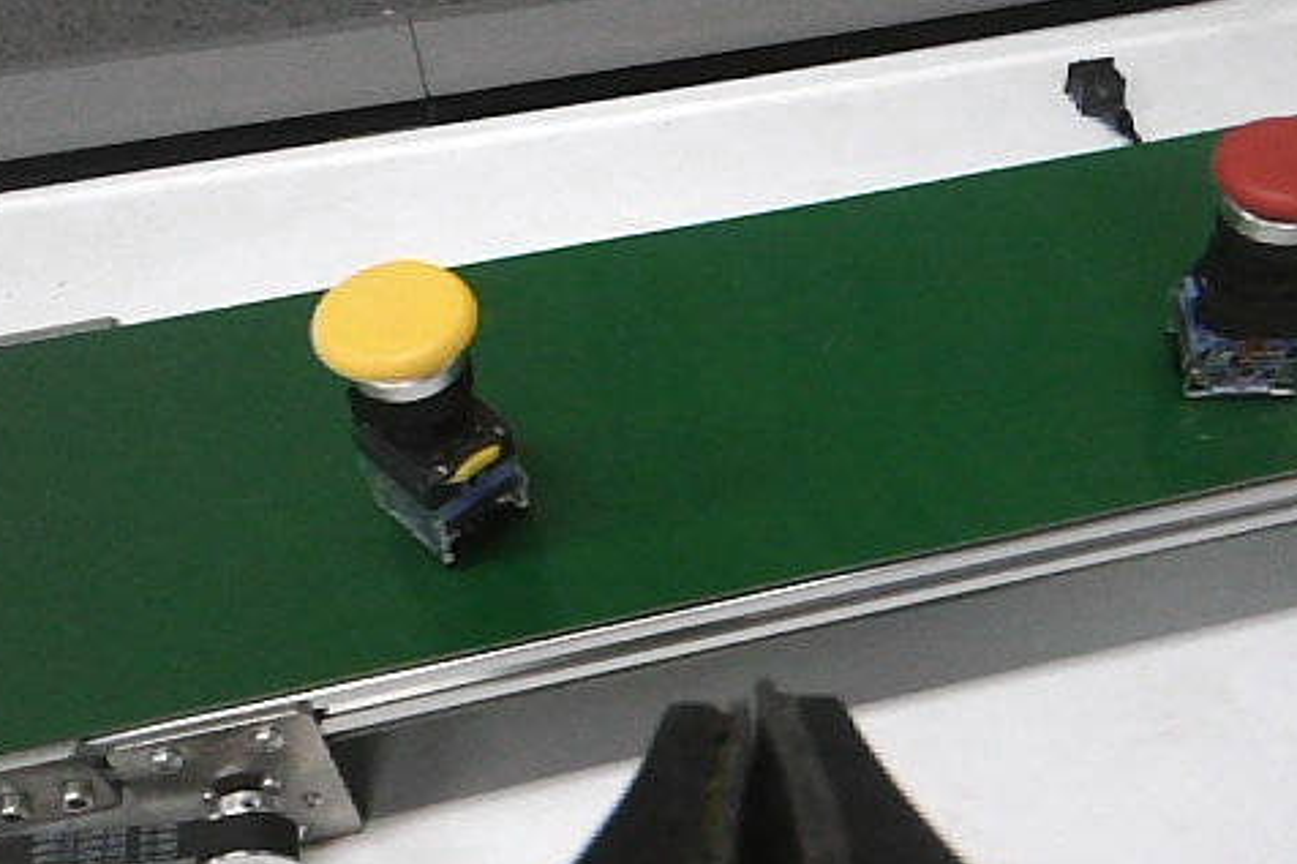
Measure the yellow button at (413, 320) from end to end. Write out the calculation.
True span ≈ 3.8 cm
Endpoints: (314, 320), (475, 320)
Span in pixels = 475 − 314 = 161 px
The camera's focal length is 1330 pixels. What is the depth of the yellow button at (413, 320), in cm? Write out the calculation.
Distance from the camera = focal length × true span / span in pixels = 1330 × 3.8 / 161 = 31.4 cm
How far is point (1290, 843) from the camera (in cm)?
37.5
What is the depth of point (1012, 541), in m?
0.360
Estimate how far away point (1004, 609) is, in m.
0.428
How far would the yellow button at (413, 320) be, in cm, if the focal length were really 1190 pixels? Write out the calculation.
Distance from the camera = focal length × true span / span in pixels = 1190 × 3.8 / 161 = 28.1 cm
